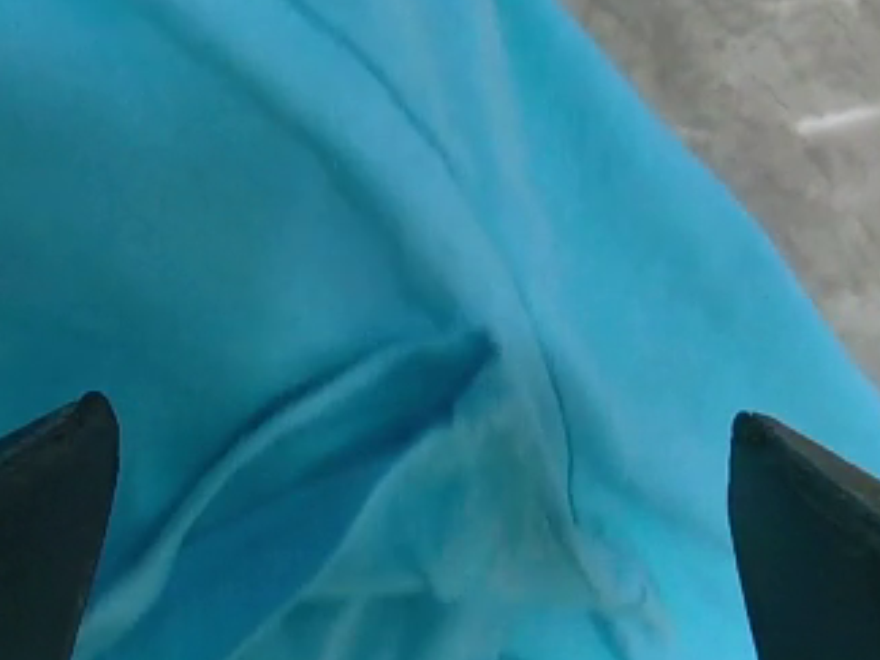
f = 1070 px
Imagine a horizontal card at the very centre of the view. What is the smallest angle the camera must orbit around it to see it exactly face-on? 29°
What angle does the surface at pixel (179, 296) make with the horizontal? 13°
